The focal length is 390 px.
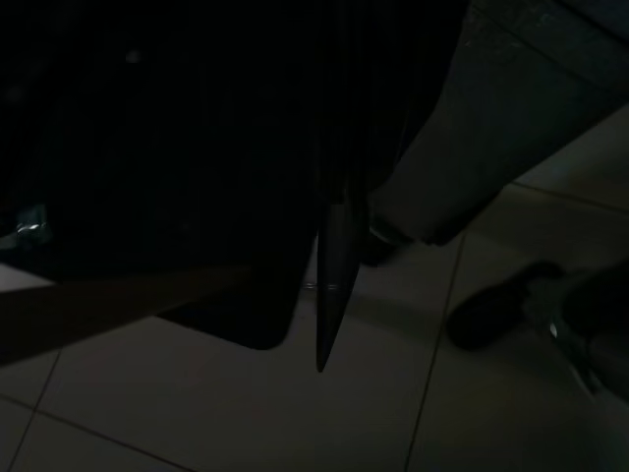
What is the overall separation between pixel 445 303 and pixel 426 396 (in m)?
0.14

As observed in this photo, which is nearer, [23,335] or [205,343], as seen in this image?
[23,335]

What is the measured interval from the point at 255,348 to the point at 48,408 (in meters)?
0.36

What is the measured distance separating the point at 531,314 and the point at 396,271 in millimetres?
189

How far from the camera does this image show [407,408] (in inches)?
21.85

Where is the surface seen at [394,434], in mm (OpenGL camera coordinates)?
(117, -276, -555)

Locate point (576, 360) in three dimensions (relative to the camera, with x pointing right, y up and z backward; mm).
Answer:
(236, -106, -344)

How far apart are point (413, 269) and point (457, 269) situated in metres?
0.06

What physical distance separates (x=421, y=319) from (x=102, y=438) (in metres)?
0.54

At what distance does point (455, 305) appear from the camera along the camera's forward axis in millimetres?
560

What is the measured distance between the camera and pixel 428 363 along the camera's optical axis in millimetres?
557

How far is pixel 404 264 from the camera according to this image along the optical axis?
1.921ft

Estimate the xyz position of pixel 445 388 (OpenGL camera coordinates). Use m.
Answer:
(0.186, -0.207, -0.545)

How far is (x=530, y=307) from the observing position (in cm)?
46.3

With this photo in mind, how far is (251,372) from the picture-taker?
1.961ft

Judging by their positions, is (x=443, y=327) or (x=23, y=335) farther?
(x=443, y=327)

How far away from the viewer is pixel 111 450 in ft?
2.00

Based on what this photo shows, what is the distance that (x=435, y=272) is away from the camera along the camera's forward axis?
575 mm

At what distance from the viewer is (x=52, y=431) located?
2.057ft

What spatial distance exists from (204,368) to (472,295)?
16.53 inches
